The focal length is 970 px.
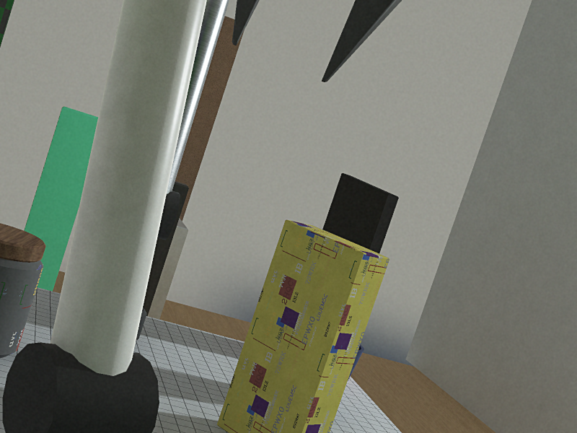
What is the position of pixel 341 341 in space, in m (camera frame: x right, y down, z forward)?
(0.043, 0.102, 0.793)

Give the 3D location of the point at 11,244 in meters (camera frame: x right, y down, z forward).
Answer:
(-0.231, 0.023, 0.812)

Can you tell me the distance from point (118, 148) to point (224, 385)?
0.520 metres

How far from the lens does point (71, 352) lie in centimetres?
50.2

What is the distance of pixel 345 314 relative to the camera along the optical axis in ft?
2.577

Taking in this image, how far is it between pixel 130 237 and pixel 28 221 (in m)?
1.949

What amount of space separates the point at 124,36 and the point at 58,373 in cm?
17.8

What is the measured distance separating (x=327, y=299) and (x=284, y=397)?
9.2cm

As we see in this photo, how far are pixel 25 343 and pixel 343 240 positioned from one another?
317 mm

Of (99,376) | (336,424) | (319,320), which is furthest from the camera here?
(336,424)

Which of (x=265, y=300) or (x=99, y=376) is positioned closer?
(x=99, y=376)

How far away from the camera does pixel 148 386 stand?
0.520 meters

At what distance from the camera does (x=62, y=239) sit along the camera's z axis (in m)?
2.403

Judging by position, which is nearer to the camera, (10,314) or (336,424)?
(10,314)

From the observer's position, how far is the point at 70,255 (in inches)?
20.35

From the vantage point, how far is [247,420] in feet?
2.733

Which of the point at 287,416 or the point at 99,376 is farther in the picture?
the point at 287,416

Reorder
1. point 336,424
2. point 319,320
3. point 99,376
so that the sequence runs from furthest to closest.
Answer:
point 336,424 > point 319,320 > point 99,376

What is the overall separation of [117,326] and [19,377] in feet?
0.194

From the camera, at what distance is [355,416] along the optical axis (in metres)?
1.030

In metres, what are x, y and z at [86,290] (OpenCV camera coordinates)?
(-0.105, 0.038, 0.503)

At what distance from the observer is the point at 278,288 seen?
83.2cm

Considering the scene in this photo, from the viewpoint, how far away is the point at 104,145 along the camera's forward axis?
510 mm
